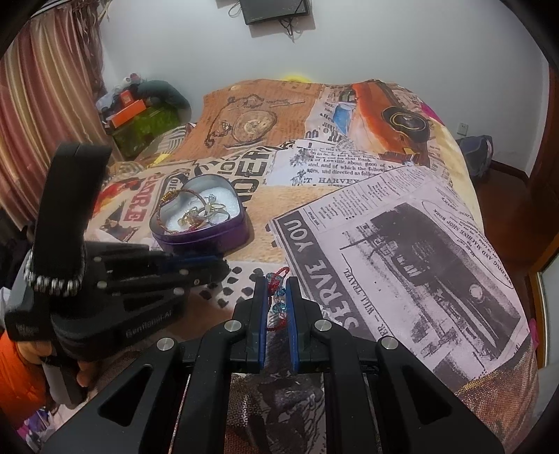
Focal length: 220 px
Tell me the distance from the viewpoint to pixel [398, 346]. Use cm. 6.0
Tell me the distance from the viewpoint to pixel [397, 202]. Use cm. 19.8
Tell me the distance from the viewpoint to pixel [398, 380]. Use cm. 4.5
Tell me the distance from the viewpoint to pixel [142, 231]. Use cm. 25.8
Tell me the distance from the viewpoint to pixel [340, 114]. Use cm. 50.3
